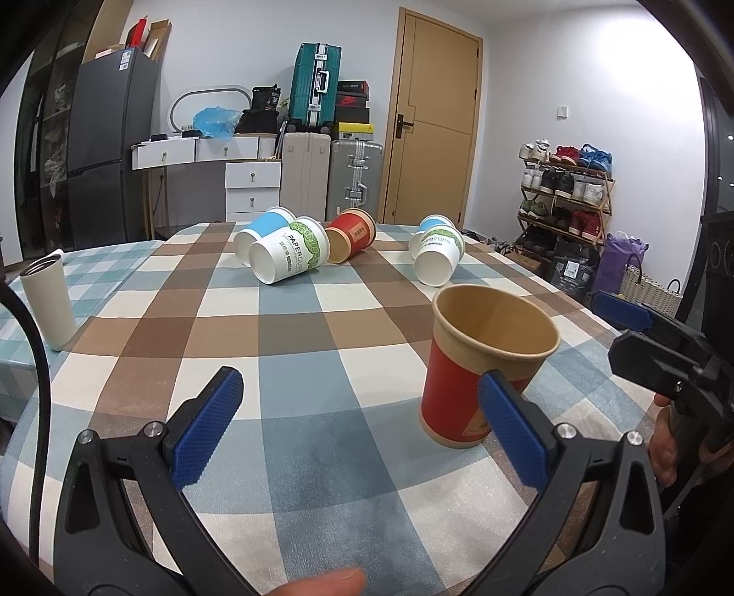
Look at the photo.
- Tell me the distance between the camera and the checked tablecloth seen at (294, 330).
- 0.25 m.
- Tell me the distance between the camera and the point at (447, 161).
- 2.47 m.
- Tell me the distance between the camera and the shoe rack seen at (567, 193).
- 1.39 m.
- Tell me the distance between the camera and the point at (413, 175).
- 2.42 m.
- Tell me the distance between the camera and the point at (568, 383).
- 0.21 m.
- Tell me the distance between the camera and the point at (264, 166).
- 1.54 m.
